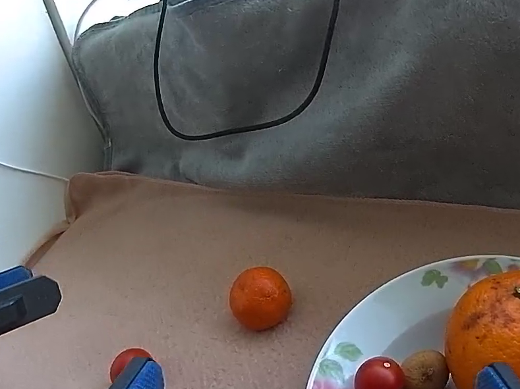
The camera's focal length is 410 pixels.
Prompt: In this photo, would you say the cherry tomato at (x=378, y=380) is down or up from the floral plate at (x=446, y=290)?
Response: down

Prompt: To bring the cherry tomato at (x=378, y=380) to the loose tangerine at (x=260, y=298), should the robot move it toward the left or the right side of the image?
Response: left

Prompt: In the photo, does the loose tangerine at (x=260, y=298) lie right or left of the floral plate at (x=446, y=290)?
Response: left

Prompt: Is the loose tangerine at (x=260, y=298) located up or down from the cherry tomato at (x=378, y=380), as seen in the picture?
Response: up

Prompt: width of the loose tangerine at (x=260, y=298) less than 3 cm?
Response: no

